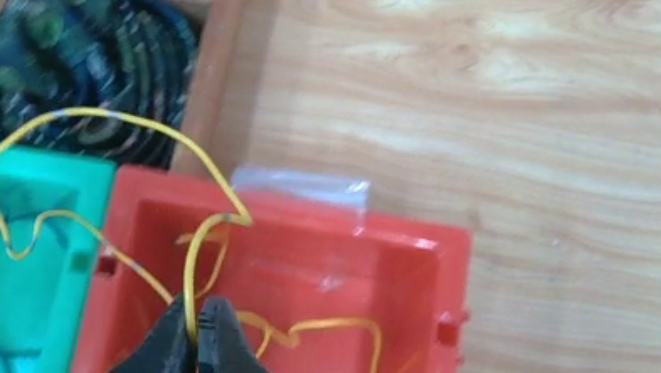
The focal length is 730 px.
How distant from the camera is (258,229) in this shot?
24.9 cm

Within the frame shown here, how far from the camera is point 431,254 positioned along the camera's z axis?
24.3 cm

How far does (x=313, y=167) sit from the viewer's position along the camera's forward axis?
0.33 metres

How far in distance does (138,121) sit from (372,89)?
11.6cm

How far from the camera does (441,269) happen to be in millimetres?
237

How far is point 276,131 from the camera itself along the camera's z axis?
328 millimetres

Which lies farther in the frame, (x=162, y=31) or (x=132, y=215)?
(x=162, y=31)

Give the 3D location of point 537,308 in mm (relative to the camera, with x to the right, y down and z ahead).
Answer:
(86, 52, 316)

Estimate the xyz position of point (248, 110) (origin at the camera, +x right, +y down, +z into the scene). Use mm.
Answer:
(-38, -35, 330)

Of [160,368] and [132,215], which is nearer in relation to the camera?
[160,368]

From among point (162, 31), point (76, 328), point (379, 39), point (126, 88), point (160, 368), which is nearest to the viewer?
point (160, 368)

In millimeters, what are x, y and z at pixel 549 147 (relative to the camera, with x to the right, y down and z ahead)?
(94, -17, 334)

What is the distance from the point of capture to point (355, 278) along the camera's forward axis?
305 millimetres

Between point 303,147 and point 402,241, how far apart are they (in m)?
0.10

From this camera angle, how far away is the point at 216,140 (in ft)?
1.07

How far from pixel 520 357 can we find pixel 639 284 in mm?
60

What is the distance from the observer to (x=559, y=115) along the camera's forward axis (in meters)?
0.34

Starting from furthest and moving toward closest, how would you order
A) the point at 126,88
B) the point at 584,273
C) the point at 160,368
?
the point at 584,273 → the point at 126,88 → the point at 160,368

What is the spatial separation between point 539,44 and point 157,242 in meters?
0.20

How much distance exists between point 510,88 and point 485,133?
25 mm

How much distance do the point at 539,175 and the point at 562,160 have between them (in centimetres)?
1.3

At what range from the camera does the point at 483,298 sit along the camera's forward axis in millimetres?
315

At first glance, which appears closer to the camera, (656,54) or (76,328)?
(76,328)
